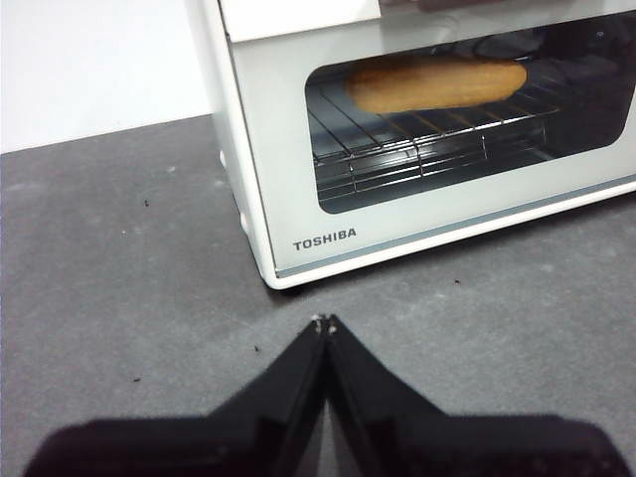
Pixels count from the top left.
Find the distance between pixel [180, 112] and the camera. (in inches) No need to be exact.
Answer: 28 in.
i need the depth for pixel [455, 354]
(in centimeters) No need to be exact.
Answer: 26 cm from the camera.
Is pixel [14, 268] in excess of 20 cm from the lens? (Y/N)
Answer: Y
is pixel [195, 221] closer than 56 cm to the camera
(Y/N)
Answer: Y
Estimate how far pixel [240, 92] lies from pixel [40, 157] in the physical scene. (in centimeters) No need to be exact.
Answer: Roughly 54 cm in a straight line.
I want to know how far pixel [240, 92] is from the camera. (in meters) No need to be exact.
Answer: Roughly 0.22 m.
